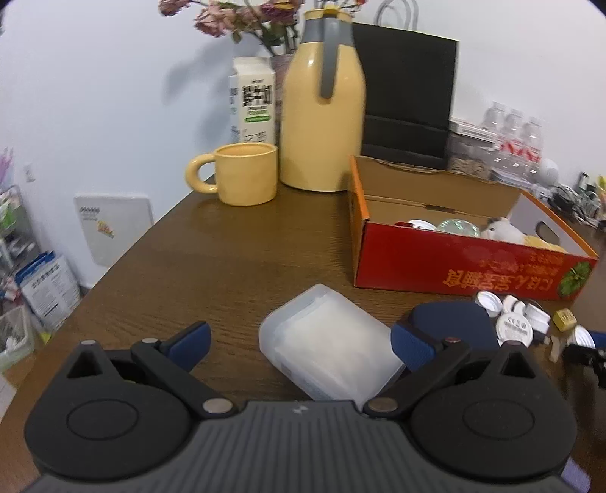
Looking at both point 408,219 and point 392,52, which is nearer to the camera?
point 408,219

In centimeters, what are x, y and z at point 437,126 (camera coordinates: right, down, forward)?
(27.6, -25.5, 48.5)

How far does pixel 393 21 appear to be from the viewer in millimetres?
460

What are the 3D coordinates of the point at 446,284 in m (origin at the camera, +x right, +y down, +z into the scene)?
(0.140, 0.030, 0.246)

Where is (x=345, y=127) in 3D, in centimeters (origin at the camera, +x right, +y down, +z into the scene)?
(6.8, -19.4, 40.4)

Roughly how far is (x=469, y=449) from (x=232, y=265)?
0.269m

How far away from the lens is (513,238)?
0.271m

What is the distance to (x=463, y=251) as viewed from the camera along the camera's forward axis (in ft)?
0.727

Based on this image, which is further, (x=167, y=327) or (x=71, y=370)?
(x=167, y=327)

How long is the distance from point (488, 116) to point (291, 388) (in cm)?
72.8

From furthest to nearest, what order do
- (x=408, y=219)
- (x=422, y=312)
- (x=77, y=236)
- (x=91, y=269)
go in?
(x=91, y=269) → (x=77, y=236) → (x=408, y=219) → (x=422, y=312)

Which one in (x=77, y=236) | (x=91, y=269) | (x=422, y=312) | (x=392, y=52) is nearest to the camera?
(x=422, y=312)

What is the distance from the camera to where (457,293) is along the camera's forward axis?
0.823 feet

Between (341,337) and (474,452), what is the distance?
126 mm

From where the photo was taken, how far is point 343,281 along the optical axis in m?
0.272

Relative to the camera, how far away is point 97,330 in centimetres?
19.6

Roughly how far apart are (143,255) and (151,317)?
0.108 m

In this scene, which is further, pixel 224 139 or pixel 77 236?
pixel 77 236

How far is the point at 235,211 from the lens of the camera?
0.390 m

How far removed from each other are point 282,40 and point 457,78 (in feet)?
1.362

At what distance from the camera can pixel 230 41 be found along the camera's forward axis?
53.8 centimetres

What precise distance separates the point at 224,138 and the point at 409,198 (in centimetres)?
50.0

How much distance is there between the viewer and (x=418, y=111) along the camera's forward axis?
48.0 cm
